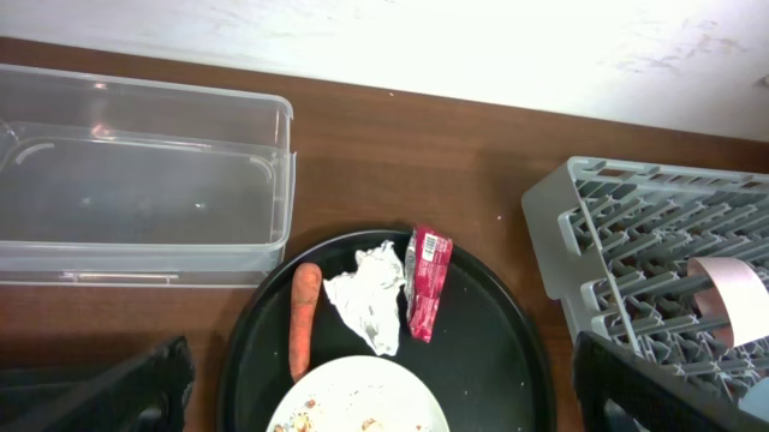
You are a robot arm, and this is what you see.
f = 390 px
the napkin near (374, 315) approach depth from fingertips (millimeters): 272
the napkin L-R distance from jaws (millimeters): left by 12
